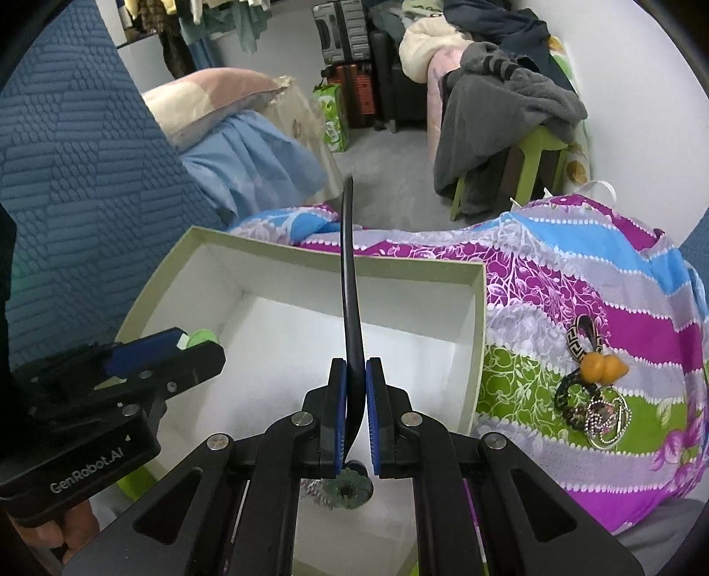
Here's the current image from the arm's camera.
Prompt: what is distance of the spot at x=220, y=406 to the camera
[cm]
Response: 22 centimetres

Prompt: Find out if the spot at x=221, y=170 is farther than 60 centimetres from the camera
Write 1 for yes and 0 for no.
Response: 0

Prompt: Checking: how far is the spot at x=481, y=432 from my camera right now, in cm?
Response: 17 centimetres

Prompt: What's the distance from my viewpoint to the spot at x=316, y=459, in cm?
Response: 7 centimetres

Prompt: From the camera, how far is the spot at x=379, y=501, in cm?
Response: 16 centimetres

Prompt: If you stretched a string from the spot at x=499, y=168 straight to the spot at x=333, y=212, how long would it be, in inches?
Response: 23 inches

